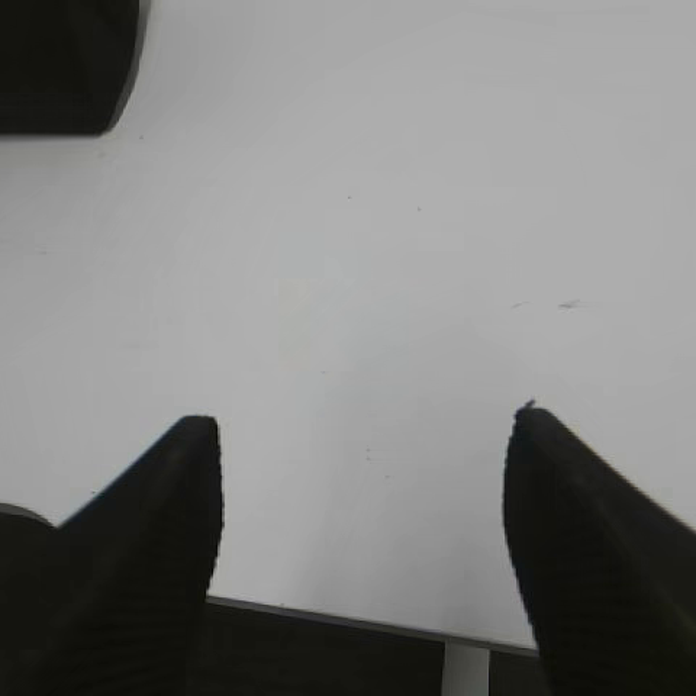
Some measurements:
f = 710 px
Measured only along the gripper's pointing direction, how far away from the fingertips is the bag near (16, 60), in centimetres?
33.6 centimetres
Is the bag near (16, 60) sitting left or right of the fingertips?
left
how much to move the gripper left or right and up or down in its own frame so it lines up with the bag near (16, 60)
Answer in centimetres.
left by 19.2 centimetres; up by 4.0 centimetres
